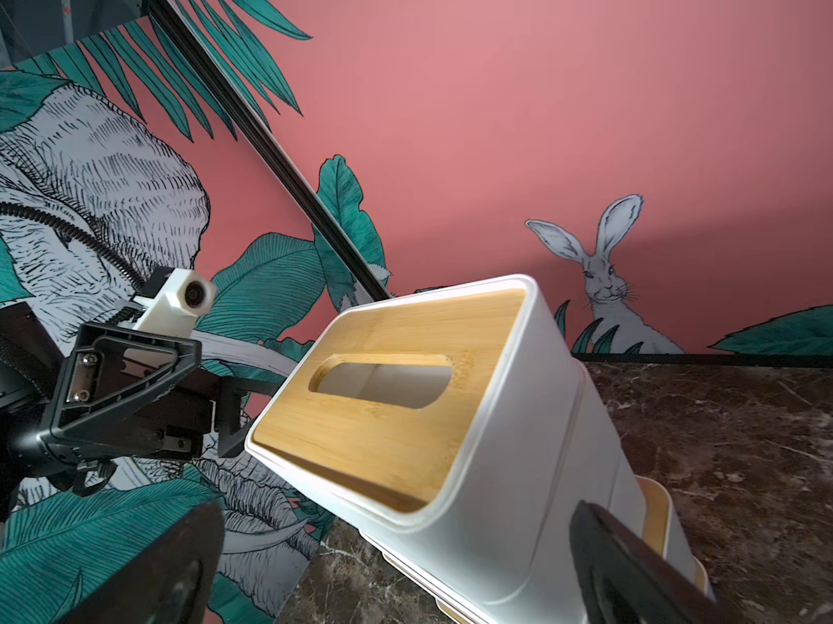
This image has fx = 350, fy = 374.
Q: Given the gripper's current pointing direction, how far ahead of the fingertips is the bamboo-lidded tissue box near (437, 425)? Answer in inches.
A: 1.9
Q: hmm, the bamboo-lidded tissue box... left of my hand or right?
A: right
